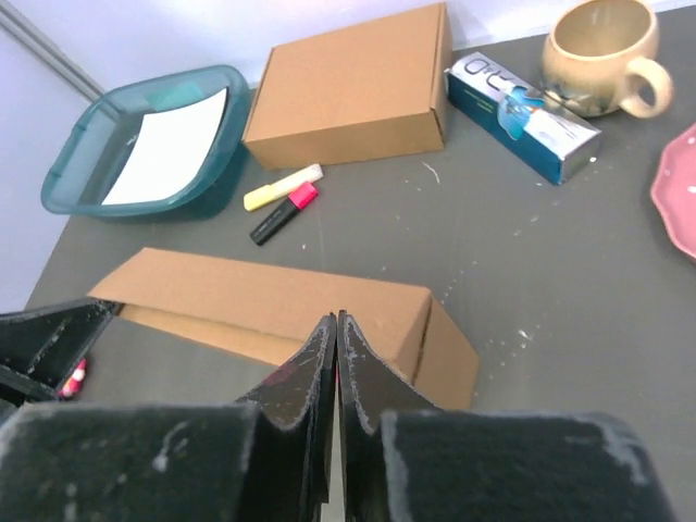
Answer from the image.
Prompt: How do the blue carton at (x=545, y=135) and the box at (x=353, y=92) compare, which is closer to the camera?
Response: The blue carton

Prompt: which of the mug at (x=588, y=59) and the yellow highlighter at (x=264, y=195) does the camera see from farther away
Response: The yellow highlighter

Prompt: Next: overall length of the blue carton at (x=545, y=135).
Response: 19.2 cm

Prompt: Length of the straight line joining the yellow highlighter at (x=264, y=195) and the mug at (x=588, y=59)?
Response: 39.5 cm

